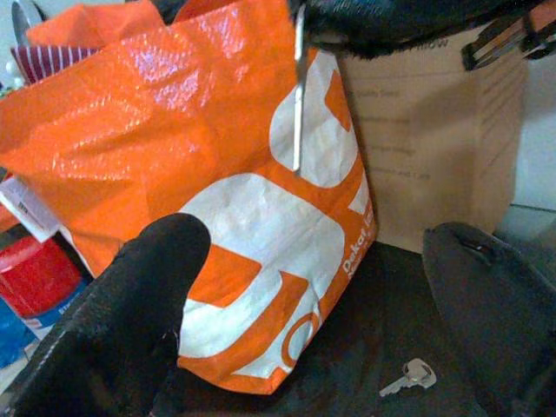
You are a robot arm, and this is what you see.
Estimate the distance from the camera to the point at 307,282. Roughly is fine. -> about 35 cm
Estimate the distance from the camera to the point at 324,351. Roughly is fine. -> about 39 cm
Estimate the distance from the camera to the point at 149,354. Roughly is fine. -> about 7 cm
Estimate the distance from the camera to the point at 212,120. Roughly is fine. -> about 25 cm
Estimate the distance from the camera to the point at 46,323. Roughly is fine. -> about 34 cm
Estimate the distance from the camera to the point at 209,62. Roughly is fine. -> about 25 cm
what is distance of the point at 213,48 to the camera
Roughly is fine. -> about 25 cm
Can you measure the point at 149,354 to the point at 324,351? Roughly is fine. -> about 35 cm
